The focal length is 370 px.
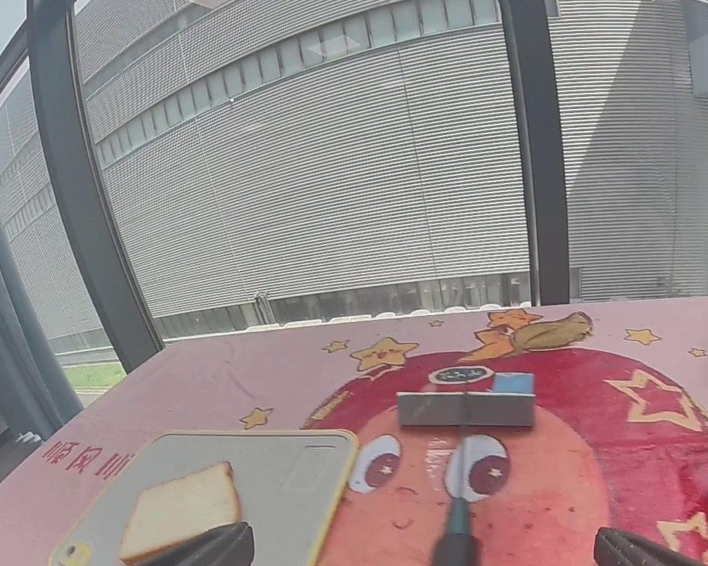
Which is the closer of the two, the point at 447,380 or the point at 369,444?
the point at 369,444

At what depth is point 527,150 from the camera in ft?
2.088

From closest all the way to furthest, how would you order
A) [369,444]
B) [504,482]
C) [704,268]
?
[504,482], [369,444], [704,268]

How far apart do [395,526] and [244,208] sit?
957 mm

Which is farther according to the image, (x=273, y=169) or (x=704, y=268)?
(x=273, y=169)

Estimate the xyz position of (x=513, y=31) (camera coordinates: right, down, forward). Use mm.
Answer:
(254, -458, 555)

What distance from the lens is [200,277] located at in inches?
45.80

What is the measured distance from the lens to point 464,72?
70.4cm

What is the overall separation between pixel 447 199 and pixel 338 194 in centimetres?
26.1

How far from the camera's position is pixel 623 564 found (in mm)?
58

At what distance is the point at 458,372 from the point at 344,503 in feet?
0.599

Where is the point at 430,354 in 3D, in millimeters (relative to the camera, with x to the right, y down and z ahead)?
(87, 81, 409)

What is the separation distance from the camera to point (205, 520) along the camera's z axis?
22.3cm

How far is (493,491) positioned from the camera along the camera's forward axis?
0.662 ft

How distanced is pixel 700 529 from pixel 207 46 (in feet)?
4.065

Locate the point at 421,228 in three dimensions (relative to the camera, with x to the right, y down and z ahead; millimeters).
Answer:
(154, -129, 856)

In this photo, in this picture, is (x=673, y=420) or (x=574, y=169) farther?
(x=574, y=169)

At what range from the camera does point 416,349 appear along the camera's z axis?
425mm

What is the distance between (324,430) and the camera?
1.033ft

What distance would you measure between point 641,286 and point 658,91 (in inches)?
16.51

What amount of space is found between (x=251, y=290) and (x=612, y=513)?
1.062 meters

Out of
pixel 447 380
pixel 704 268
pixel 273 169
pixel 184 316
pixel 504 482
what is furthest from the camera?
pixel 184 316

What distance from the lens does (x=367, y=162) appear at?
85.0cm
